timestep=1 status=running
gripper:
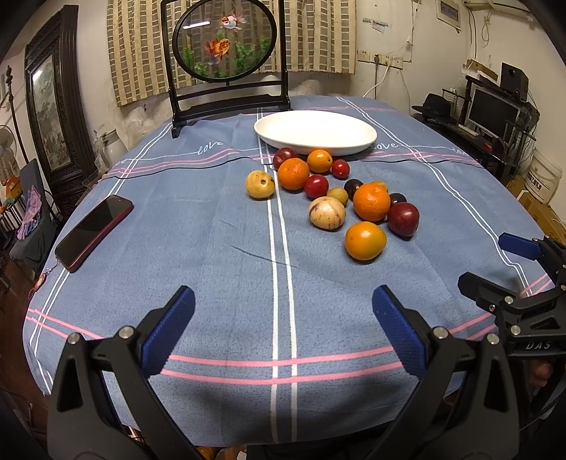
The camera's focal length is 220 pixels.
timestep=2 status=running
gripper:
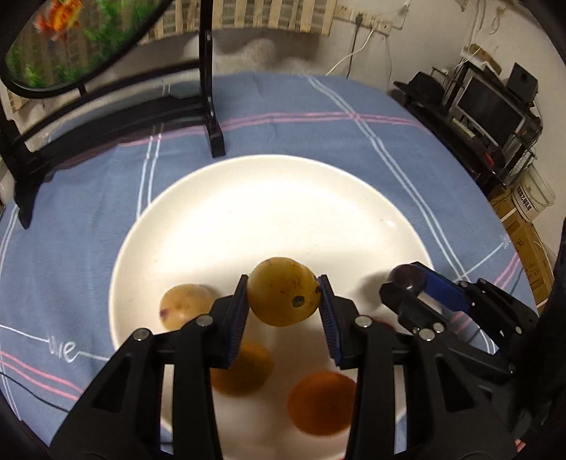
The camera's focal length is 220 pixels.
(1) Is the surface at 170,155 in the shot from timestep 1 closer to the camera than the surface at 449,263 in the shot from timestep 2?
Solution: nope
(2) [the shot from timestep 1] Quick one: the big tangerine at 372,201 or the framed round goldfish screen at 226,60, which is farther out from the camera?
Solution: the framed round goldfish screen
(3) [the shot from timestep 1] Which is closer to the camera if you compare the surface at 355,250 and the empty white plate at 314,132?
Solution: the surface at 355,250
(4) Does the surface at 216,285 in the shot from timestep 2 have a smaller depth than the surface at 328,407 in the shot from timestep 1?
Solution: nope
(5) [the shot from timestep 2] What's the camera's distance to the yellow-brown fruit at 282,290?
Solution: around 9.6cm
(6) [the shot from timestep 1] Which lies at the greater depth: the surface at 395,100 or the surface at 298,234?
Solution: the surface at 395,100
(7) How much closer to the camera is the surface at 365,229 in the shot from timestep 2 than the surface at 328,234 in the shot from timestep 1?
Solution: 3.5cm
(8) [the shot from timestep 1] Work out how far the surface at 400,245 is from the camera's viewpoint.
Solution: around 21.6cm
